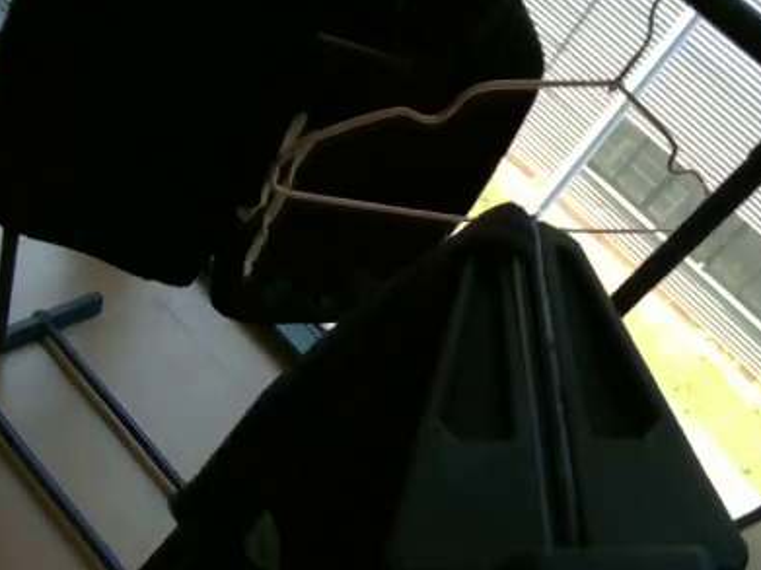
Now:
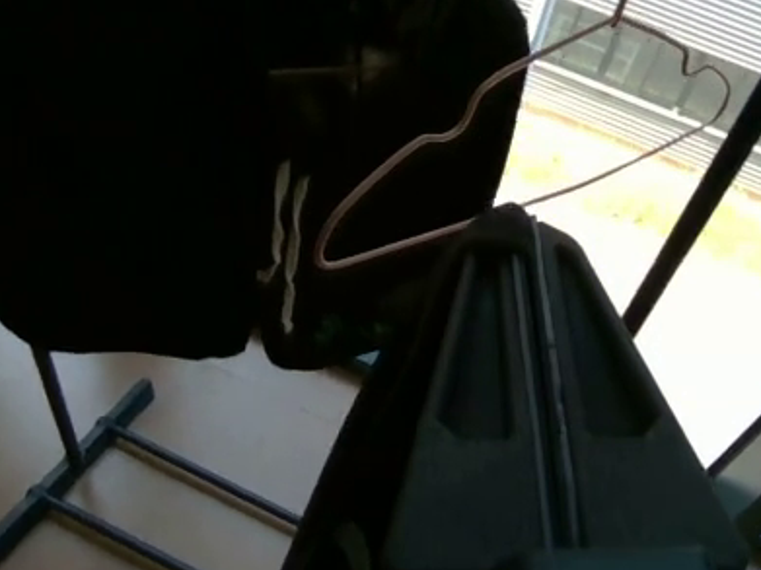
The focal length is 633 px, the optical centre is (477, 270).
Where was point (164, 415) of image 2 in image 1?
[100, 334]
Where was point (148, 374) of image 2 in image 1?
[103, 290]
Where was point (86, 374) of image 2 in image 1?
[47, 269]
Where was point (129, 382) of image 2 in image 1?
[82, 290]
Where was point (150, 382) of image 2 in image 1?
[102, 298]
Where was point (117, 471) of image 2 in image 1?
[32, 368]
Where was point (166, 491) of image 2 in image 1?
[67, 407]
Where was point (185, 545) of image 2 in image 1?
[57, 467]
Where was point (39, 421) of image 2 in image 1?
out of view
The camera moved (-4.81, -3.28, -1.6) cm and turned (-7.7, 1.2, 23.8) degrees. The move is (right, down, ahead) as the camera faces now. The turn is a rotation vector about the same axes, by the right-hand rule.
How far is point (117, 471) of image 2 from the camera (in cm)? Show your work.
Match in image 1: (32, 368)
Lens distortion: too large to triangulate
Depth ~ 115.0 cm
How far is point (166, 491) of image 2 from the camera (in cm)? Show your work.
Match in image 1: (67, 407)
Lens distortion: small
With the camera's turn undone = (67, 407) rotated by (7.7, -1.2, -23.8) degrees = (135, 475)
Parallax in x = 135 - 166 = -31 px
Pixels from centre = 135 - 477 = -342 px
Depth = (focal length * move right - pixels from centre * move ahead) / parallax = (633 * (-4.81) - (-342) * (-1.6)) / (-31) = (-3044.73 - 547.2) / (-31) = -3591.93 / (-31) = 115.9 cm
